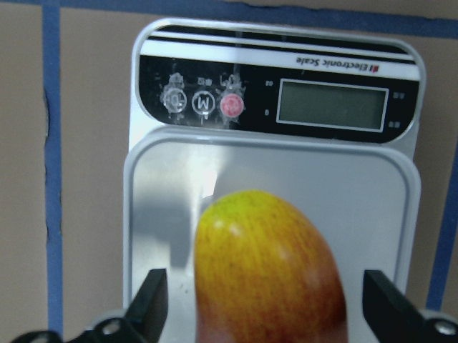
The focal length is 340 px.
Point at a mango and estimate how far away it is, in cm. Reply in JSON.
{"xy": [268, 271], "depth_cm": 11.5}
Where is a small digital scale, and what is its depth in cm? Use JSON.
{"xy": [358, 186], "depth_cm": 16.4}
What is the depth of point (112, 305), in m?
0.221
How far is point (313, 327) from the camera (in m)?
0.115
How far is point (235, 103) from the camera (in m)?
0.167
